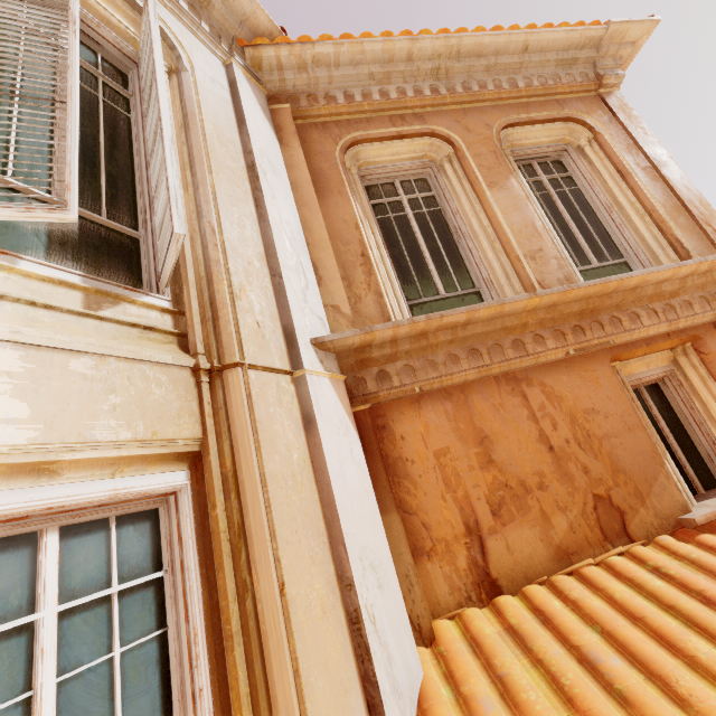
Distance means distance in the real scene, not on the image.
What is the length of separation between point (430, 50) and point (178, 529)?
6.07 m

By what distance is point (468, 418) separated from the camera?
11.4ft

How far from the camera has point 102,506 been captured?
1699 millimetres

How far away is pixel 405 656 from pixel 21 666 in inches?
79.5

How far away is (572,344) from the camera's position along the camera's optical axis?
373 centimetres

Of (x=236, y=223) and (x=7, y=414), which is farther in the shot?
(x=236, y=223)

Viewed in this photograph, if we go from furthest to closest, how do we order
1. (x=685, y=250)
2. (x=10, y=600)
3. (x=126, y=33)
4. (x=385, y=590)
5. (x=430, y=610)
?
(x=685, y=250) > (x=126, y=33) > (x=430, y=610) > (x=385, y=590) > (x=10, y=600)

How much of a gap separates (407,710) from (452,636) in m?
0.65

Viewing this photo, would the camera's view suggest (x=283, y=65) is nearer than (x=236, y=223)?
No

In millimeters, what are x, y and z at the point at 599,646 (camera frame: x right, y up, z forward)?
(1585, -1894, 2354)

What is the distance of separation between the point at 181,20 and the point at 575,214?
5.32 m

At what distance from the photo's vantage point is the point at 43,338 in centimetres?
163

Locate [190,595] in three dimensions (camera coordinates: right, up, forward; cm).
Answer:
(-85, -121, 182)

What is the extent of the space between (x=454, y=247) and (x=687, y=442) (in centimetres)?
352

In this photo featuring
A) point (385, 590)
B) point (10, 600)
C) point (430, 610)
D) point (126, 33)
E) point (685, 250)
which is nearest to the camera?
point (10, 600)

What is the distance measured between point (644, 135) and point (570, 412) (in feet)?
14.9

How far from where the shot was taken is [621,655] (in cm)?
229

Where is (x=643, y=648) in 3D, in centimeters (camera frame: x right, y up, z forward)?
(181, -184, 227)

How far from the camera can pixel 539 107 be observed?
207 inches

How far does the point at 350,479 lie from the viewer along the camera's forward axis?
265 cm

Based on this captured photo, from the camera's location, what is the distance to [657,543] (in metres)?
3.16

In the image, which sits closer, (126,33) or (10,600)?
(10,600)

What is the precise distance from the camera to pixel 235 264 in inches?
108
